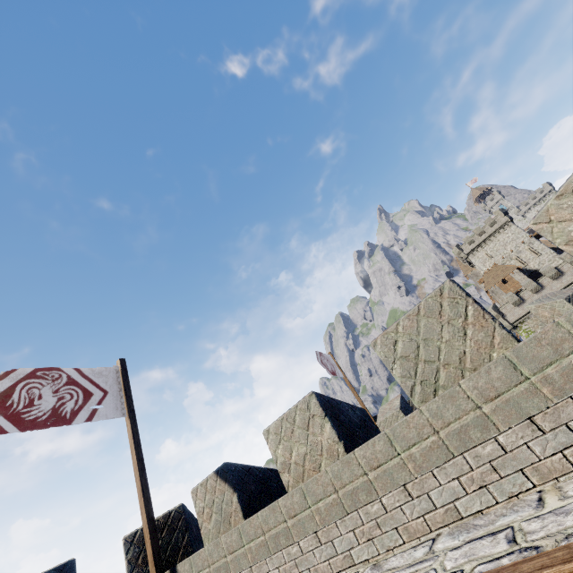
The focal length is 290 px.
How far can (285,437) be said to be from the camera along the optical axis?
4664 mm

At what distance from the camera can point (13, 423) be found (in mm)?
5480

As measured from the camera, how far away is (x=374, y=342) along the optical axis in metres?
3.98

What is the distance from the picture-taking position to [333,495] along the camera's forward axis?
3.72 m

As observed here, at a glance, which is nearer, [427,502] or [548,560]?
[548,560]

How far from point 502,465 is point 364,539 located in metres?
1.85

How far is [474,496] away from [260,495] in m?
3.97

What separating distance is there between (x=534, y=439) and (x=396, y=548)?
193cm

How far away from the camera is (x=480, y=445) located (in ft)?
9.40

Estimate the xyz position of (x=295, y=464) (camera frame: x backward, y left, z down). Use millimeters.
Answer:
(-4473, -133, 2774)

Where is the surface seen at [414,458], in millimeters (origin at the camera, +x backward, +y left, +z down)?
(-3207, -1428, 1929)

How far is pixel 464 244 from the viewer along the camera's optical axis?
61031mm

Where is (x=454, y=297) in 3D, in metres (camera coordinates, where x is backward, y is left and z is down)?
(-3.45, -2.02, 0.13)

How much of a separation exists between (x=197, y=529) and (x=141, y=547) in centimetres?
120

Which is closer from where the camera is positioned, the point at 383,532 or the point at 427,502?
the point at 427,502

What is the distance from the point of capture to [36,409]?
19.2ft

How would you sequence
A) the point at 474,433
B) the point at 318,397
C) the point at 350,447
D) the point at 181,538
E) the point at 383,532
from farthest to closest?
the point at 181,538 → the point at 318,397 → the point at 350,447 → the point at 383,532 → the point at 474,433

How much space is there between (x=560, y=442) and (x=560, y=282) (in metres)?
54.4

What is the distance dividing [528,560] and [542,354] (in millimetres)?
1666

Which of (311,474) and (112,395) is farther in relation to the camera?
(112,395)

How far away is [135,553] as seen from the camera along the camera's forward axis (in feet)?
20.1

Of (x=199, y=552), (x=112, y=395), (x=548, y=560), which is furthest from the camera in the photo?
(x=112, y=395)

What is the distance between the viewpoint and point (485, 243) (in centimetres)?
5897
